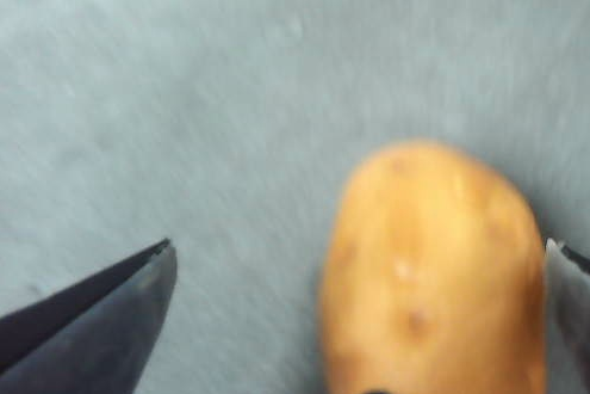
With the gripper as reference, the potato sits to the right.
